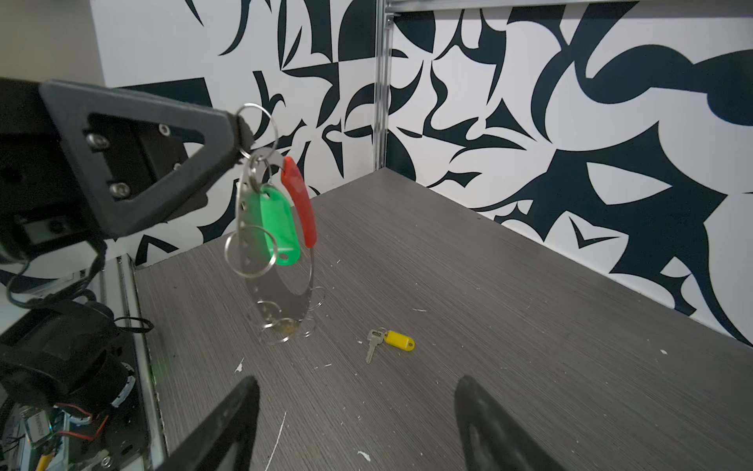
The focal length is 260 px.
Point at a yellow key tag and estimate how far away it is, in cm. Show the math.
Pixel: (395, 339)
Opposite edges: (384, 335), (414, 346)
Size in the image = √((414 - 384)² + (346 - 335)²) = 32 px
Physical size ≈ 4.8 cm
Depth = focal length × physical size / size in the image = 260 × 4.8 / 32 = 39.0 cm
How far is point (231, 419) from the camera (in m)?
0.074
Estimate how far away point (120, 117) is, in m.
0.126
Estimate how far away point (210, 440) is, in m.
0.067
